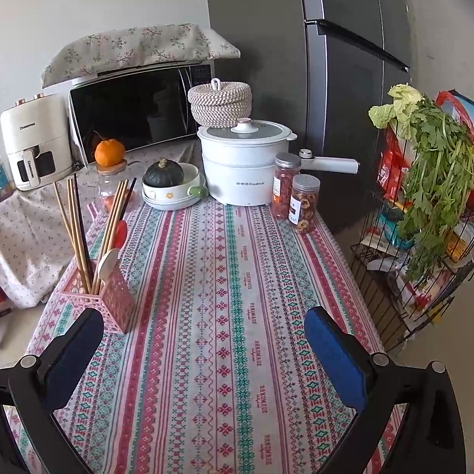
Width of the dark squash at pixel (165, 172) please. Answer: 0.096 meters
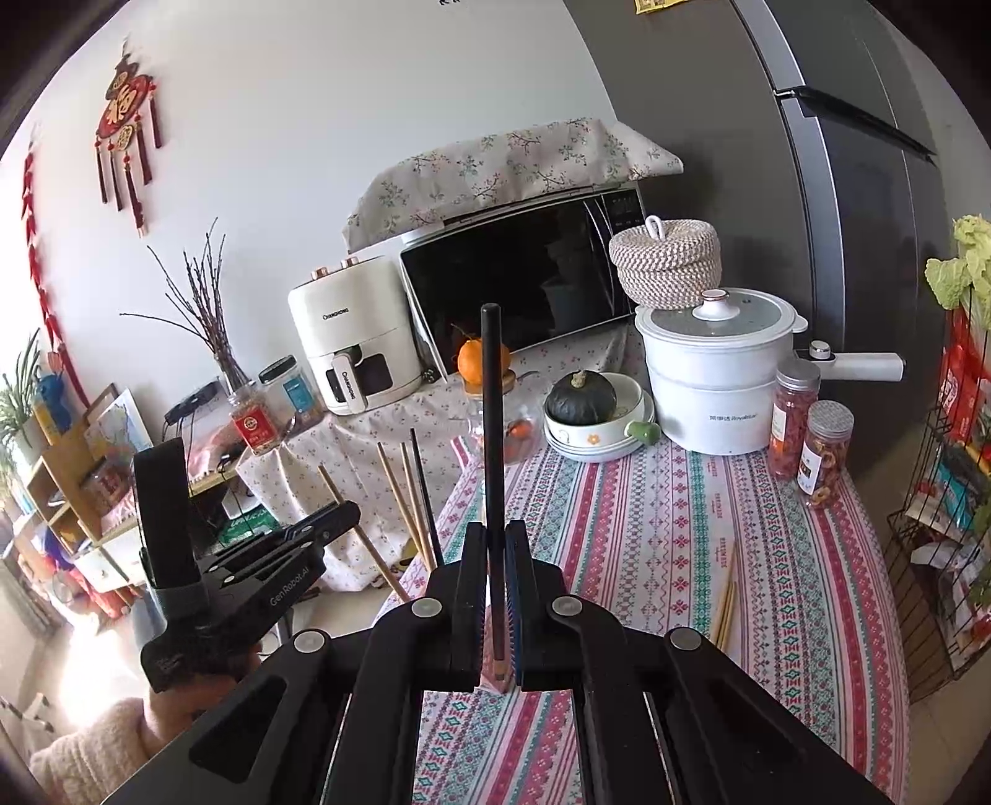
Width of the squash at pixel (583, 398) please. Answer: 0.100 meters
